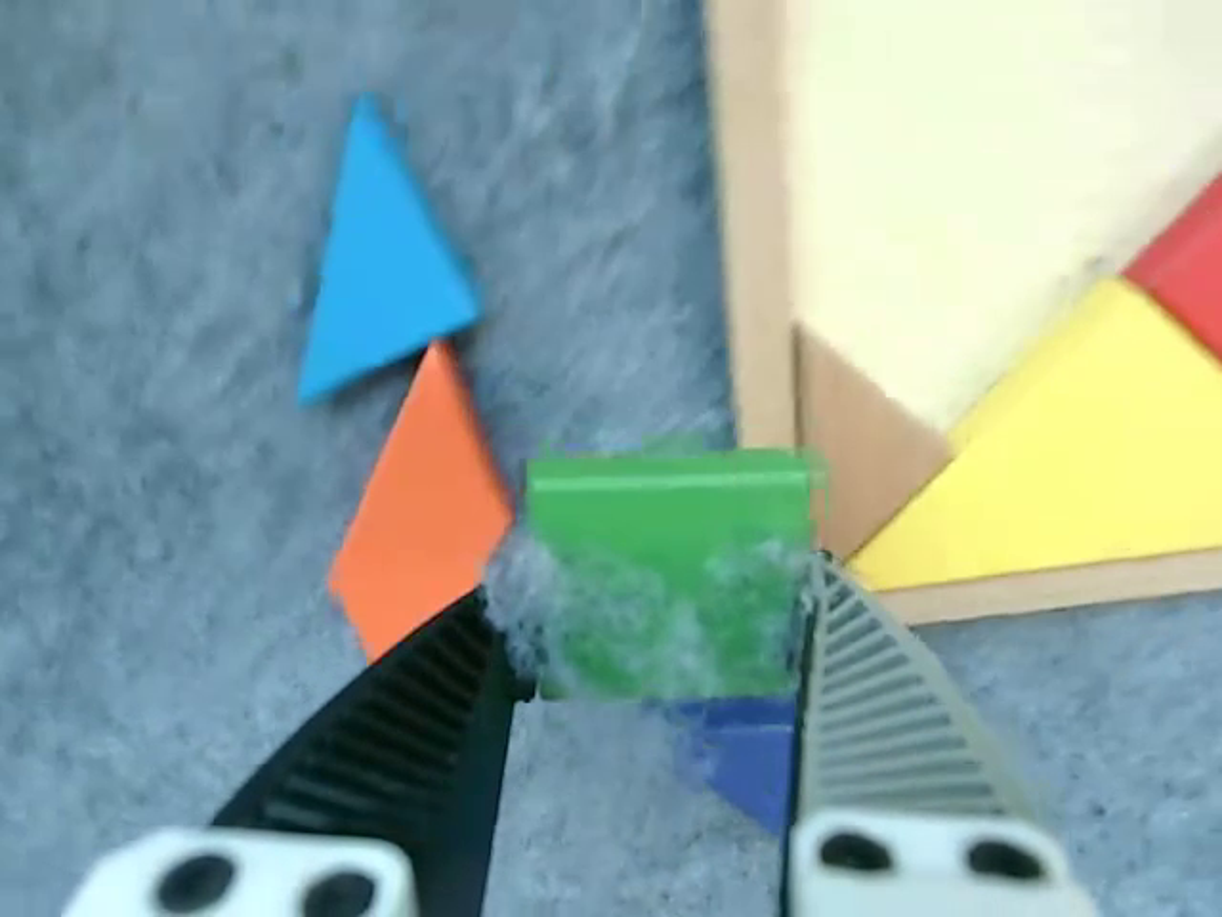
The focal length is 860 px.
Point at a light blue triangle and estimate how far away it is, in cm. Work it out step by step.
Pixel: (396, 295)
Endpoints: (326, 247), (463, 273)
Apparent size = sqrt((463 - 326)^2 + (273 - 247)^2) = 139 px
Physical size: about 2.1 cm
Depth = focal length * physical size / apparent size = 860 * 2.1 / 139 = 13.0 cm
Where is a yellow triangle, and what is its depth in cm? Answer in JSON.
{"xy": [1089, 463], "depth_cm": 14.2}
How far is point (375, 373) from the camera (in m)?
0.15
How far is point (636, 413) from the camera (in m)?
0.15
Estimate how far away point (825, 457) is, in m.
0.14
